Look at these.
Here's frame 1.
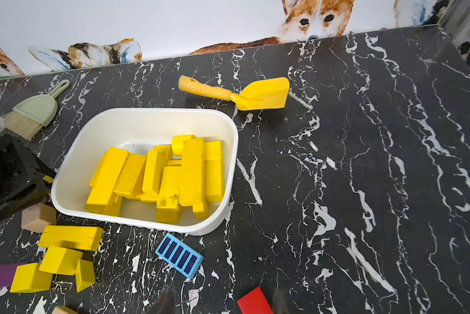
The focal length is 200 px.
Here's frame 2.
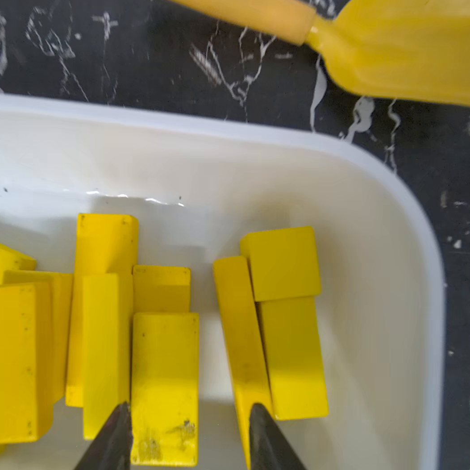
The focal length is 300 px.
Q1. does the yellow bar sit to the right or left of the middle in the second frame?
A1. left

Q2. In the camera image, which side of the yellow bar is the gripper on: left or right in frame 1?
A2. right

